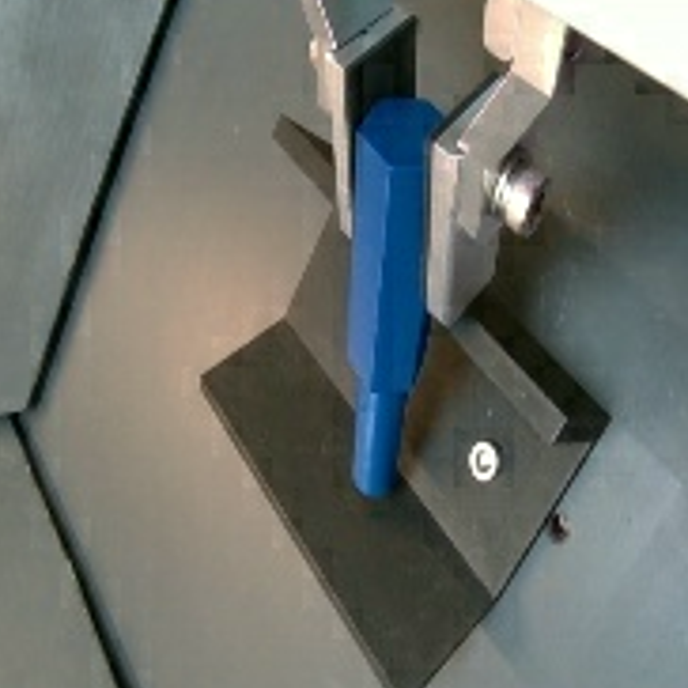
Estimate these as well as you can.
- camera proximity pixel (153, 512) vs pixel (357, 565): pixel (357, 565)
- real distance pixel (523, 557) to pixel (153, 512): 7.7 inches
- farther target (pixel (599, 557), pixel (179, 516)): pixel (179, 516)
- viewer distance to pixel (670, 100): 6.7 inches
